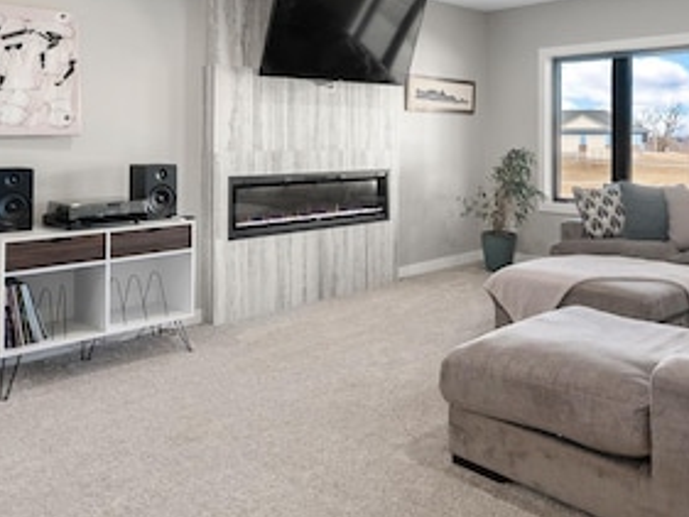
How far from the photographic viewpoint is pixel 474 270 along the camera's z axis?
6.46 m

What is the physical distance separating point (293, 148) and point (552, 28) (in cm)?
287

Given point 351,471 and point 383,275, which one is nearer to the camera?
point 351,471

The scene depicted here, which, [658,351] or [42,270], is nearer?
[658,351]

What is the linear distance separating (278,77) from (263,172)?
70 centimetres

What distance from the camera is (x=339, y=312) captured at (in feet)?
16.6

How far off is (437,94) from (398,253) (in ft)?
5.14

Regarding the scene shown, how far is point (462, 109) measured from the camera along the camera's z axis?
6.61 metres

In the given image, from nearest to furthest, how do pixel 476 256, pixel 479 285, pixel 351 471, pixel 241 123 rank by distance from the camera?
pixel 351 471 → pixel 241 123 → pixel 479 285 → pixel 476 256

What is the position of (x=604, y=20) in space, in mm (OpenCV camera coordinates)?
(2331, -2123, 5662)

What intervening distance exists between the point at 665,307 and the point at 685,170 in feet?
8.13

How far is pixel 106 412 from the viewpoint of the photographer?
11.3 ft

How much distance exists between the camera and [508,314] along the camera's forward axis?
4092 millimetres

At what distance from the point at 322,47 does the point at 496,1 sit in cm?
223

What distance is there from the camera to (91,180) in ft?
14.1

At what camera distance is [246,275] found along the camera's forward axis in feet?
16.4

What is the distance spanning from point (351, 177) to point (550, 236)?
7.27ft

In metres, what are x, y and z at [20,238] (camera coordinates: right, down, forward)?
(-1.57, -0.13, 3.63)

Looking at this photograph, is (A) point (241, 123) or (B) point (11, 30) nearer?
(B) point (11, 30)

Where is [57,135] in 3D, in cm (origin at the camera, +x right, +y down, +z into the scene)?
(-162, -74, 411)

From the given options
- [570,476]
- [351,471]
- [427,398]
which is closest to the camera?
[570,476]

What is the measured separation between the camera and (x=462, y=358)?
2.59 m

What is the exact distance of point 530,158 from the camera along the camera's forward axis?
6.42 meters
